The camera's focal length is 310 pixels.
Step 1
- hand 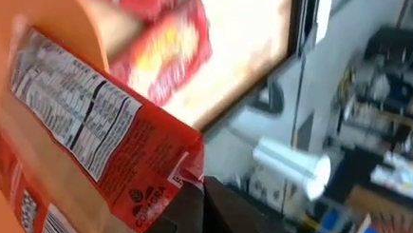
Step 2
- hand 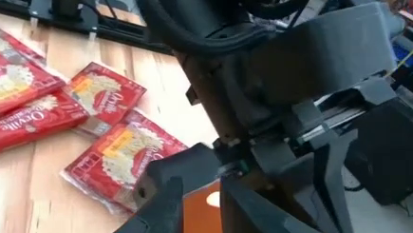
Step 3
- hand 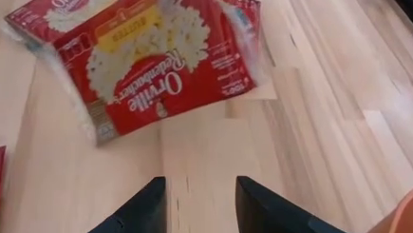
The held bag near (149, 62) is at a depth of 24.6 centimeters.
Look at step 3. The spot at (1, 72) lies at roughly 31.6 centimeters from the camera.
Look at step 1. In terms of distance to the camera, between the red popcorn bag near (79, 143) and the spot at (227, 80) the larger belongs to the spot at (227, 80).
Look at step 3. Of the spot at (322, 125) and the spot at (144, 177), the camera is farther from the spot at (322, 125).
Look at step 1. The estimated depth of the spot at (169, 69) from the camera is 36.0 centimeters.
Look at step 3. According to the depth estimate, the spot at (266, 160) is 30.6 centimeters from the camera.
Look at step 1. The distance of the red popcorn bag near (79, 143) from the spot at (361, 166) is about 503.6 centimeters.
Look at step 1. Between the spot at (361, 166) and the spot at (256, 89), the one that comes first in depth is the spot at (256, 89).
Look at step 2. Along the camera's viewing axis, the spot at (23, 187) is 29.8 centimeters out.
